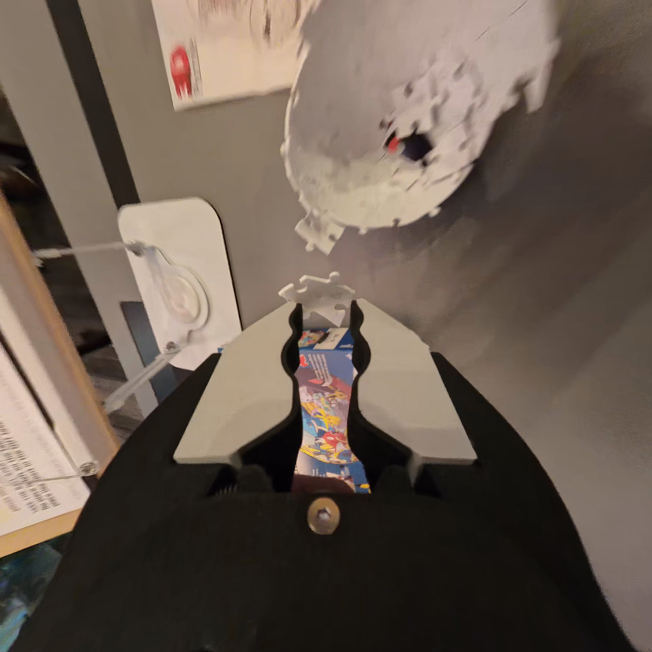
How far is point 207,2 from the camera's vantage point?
221 millimetres

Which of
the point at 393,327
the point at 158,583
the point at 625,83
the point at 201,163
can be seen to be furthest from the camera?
the point at 201,163

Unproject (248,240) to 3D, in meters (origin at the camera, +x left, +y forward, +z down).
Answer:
(0.083, 0.293, -0.091)

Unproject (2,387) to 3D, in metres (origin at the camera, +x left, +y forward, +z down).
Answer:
(0.236, 0.200, 0.045)

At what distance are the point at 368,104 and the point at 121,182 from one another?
311 millimetres

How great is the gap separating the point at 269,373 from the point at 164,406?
29mm

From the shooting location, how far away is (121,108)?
29.0cm

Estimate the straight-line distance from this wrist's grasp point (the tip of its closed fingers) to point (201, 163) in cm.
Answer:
24.2

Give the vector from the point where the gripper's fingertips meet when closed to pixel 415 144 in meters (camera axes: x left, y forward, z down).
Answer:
(-0.062, 0.048, -0.117)

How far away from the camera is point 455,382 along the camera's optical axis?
0.081m

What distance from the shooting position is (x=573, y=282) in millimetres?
199

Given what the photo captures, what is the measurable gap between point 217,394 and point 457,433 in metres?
0.064

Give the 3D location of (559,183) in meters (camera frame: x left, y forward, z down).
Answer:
(-0.156, 0.182, -0.095)

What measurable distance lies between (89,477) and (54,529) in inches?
2.40

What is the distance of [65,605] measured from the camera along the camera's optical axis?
42 mm

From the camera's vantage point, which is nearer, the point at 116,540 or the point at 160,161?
the point at 116,540

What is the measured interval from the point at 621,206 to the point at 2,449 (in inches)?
18.69

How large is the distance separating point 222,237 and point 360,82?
19.2 cm

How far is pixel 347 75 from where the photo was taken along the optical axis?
0.172 m

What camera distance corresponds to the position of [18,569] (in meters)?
3.536

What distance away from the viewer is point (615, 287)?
0.628 feet

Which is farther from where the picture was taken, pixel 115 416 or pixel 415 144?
pixel 115 416

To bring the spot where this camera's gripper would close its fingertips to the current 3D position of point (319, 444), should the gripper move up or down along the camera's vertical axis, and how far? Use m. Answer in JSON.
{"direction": "down", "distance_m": 0.139}

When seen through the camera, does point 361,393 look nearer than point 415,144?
Yes

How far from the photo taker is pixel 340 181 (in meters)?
0.207

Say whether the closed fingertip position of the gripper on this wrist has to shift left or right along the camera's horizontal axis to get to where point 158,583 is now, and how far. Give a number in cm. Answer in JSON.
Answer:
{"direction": "left", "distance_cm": 2.6}

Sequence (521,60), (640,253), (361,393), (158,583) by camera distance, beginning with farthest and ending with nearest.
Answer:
(640,253), (521,60), (361,393), (158,583)
